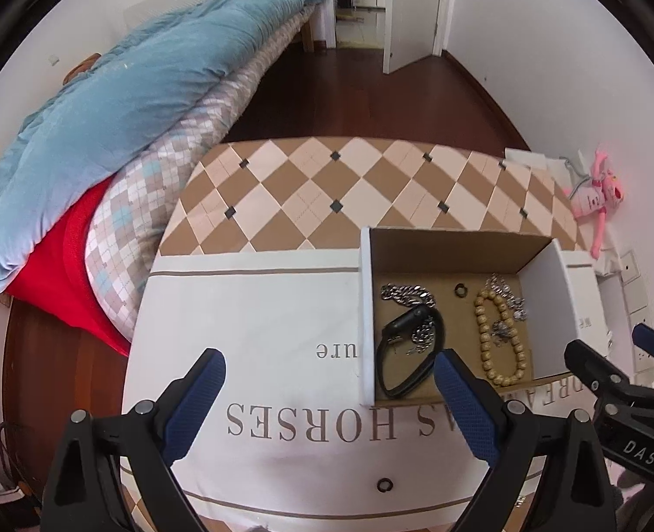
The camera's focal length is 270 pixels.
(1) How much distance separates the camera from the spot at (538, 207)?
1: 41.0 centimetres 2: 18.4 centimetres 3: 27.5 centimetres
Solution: 3
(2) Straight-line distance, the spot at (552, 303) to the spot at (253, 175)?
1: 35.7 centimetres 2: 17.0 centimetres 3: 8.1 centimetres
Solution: 1
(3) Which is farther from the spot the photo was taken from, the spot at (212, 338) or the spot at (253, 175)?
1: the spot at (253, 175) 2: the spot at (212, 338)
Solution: 1
